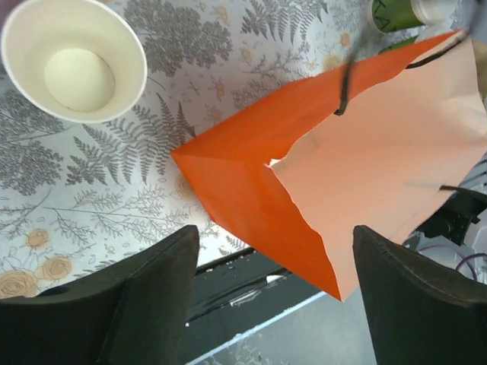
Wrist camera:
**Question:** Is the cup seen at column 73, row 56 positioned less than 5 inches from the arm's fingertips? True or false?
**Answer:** false

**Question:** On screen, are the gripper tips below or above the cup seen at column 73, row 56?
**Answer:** below

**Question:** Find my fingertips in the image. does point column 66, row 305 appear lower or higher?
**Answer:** lower

